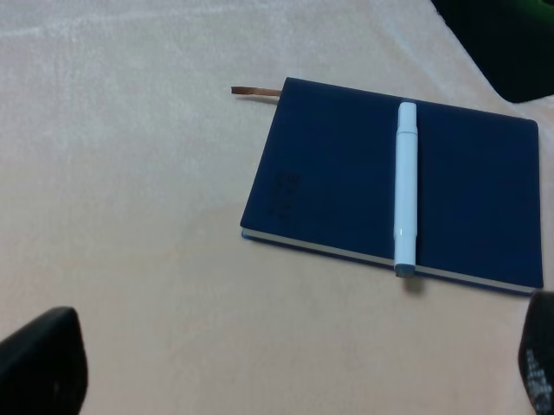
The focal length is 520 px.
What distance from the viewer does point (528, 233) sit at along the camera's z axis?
0.375 m

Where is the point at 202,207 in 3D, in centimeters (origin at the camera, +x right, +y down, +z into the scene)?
(-6.0, -0.3, 39.4)

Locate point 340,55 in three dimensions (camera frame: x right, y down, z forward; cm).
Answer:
(5.4, -14.2, 48.1)

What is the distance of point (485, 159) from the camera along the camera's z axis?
407 mm

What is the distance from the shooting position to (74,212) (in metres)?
0.390

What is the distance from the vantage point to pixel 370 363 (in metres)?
0.336

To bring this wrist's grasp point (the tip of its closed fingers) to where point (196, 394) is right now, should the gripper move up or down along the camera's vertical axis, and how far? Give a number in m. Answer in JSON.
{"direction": "down", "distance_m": 0.083}

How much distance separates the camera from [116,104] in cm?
44.6

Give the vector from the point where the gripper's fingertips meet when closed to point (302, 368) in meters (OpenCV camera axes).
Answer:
(0.010, 0.070, 0.209)

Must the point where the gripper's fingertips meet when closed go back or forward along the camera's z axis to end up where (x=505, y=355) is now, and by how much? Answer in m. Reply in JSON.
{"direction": "back", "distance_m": 0.022}

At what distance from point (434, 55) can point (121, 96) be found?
28.1 cm

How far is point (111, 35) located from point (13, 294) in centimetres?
25.6

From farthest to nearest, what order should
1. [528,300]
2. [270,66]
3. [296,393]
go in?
[270,66]
[528,300]
[296,393]

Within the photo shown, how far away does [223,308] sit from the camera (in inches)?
13.91

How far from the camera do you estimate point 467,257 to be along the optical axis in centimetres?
36.1

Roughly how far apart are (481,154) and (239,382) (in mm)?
249

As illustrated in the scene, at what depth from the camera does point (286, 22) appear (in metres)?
0.503

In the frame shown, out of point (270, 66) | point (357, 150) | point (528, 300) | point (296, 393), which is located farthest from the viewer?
point (270, 66)

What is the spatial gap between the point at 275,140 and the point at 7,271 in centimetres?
21.3

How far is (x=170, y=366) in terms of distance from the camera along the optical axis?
0.333m

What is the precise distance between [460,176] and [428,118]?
0.059 m

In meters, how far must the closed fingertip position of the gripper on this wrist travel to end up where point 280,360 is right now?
0.222

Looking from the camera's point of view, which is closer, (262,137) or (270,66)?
(262,137)

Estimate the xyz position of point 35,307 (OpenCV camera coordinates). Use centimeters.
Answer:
(-16.3, 6.4, 35.2)

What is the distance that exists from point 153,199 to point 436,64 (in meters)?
0.278

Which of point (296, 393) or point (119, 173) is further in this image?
point (119, 173)
